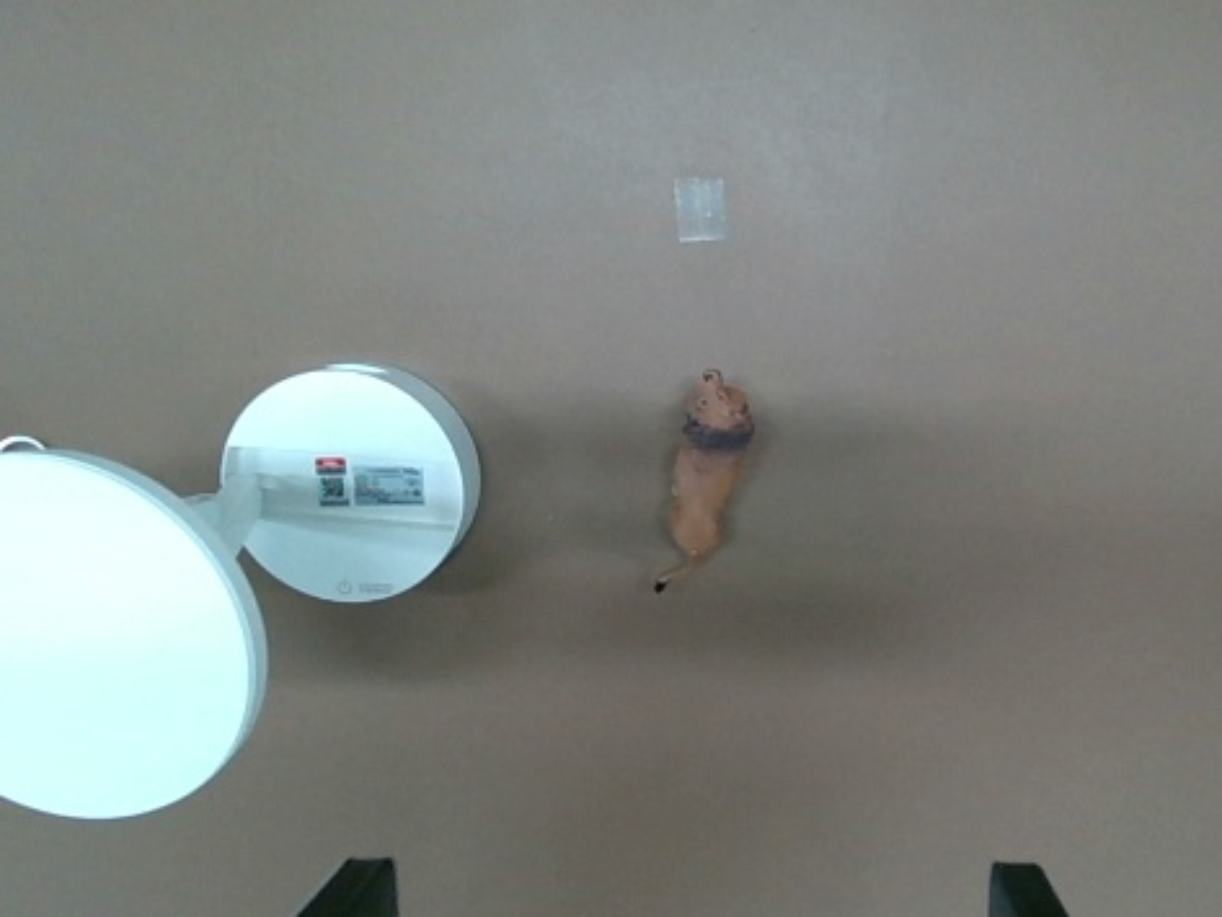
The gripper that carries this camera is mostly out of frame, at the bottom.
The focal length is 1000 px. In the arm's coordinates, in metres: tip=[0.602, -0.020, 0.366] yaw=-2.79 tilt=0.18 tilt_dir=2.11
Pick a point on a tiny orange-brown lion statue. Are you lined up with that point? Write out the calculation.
Tiny orange-brown lion statue: at (719, 417)
Spot straight below the gripper: (713, 462)
Error right in the image ≈ 0.003 m
Error up in the image ≈ 0.023 m
Image right, in the arm's axes = (cos(yaw), sin(yaw)) = (cos(-2.79), sin(-2.79)) = (-0.939, -0.344)
Image up, in the arm's axes = (-sin(yaw), cos(yaw)) = (0.344, -0.939)
Move = error right × image right + error up × image up = 0.003 × (-0.939, -0.344) + 0.023 × (0.344, -0.939) = (0.005, -0.023) m
Target = tip + move = (0.602, -0.020) + (0.005, -0.023) = (0.607, -0.043) m
Length of the move = √(0.005² + (-0.023)²) = 0.024 m
Lined up (within 0.02 m)? 0.024 ≥ 0.02, so no
